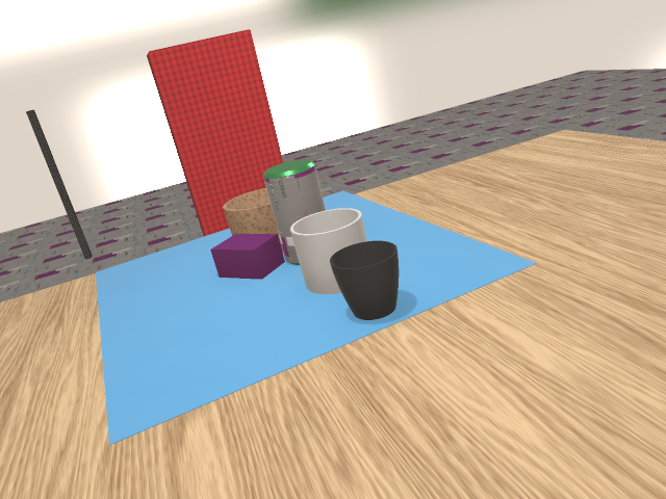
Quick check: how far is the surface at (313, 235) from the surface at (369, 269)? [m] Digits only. 0.101
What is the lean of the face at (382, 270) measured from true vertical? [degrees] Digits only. 5
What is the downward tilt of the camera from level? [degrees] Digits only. 20
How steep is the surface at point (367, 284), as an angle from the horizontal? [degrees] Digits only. 82
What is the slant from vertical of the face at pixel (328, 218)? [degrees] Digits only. 0
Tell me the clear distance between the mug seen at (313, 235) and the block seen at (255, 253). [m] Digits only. 0.066
